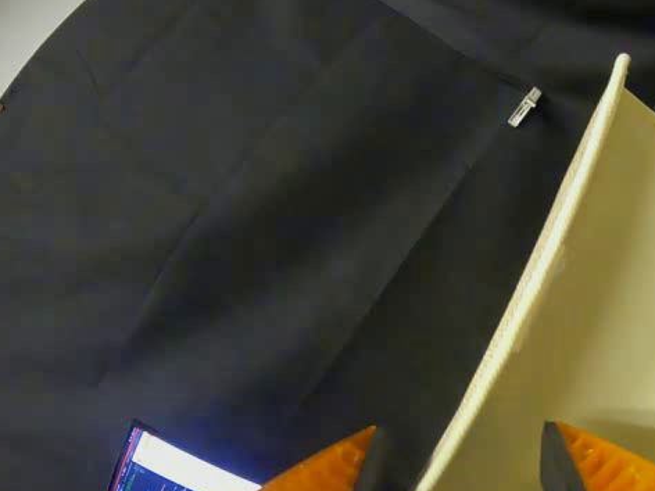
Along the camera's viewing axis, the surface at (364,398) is eight hundred thirty-seven millimetres out.
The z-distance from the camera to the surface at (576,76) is seven hundred fifty-eight millimetres.
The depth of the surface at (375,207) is eight hundred fifty-five millimetres.
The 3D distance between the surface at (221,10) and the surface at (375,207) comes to six hundred twelve millimetres.
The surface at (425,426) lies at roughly eight hundred twenty-three millimetres from the camera.
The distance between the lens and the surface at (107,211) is eight hundred fifty millimetres.
